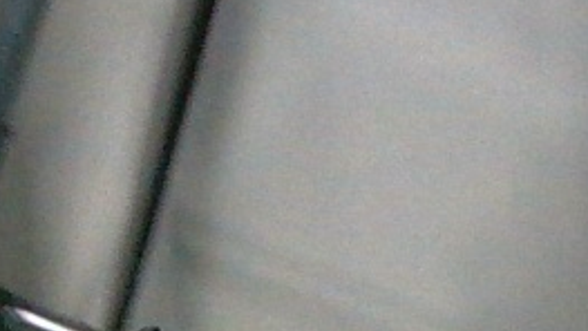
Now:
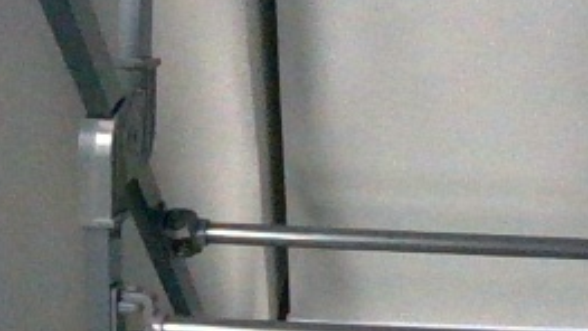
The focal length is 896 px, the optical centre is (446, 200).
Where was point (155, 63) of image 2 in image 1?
[9, 124]
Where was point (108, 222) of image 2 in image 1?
out of view
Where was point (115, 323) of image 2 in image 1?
out of view
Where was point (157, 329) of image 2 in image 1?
out of view
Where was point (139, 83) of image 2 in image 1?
out of view
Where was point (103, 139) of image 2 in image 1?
out of view
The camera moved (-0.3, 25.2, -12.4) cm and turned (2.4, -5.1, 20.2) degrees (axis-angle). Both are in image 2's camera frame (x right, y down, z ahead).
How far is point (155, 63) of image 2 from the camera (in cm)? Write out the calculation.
In image 1: (9, 124)
Lens distortion: small
Corrected for the turn = (9, 124) rotated by (-2.4, 5.1, -20.2) degrees = (109, 299)
Disparity in y = 299 - 63 = 236 px
Pixels from centre = 299 - 200 = 99 px
Depth = (focal length * move down - pixels from centre * move ahead) / disparity = (896 * 25.2 - 99 * (-12.4)) / 236 = (22579.2 - (-1227.6)) / 236 = 23806.8 / 236 = 100.9 cm
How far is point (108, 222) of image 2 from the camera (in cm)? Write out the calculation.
In image 1: out of view, so can't triangulate
Estimated depth ~ 87.5 cm
